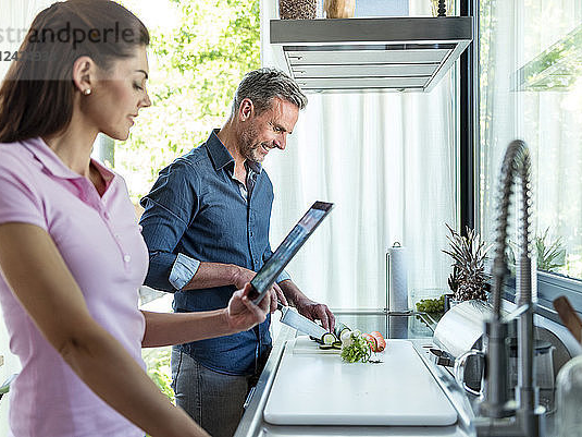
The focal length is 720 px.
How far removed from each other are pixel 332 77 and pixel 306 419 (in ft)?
3.62

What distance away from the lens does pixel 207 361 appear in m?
1.77

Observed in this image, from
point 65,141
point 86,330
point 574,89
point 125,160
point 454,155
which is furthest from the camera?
point 125,160

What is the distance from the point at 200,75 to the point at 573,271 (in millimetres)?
1994

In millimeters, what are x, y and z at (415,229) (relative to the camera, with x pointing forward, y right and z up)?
(2663, 458, -40)

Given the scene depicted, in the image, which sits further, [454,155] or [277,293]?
[454,155]

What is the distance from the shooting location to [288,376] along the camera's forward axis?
4.78 ft

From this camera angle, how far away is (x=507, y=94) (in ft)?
6.56

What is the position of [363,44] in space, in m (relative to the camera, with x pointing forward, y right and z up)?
(1.52, 0.15, 0.37)

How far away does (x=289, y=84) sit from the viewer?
1890mm

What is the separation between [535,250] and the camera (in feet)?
5.58

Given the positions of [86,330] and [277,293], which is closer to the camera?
[86,330]

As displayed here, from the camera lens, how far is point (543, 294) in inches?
63.9

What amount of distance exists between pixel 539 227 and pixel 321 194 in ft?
3.60

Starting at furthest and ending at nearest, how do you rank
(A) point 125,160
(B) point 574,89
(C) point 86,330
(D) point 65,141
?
1. (A) point 125,160
2. (B) point 574,89
3. (D) point 65,141
4. (C) point 86,330

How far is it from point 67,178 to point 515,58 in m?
1.38

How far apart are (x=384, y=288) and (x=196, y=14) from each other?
55.5 inches

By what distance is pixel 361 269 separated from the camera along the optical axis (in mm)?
2684

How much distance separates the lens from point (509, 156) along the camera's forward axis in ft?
2.30

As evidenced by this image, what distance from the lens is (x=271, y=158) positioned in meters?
2.69

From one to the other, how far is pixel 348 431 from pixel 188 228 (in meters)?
0.79

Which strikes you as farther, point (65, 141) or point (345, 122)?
point (345, 122)

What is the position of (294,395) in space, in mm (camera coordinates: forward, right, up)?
(1312, 6, -320)
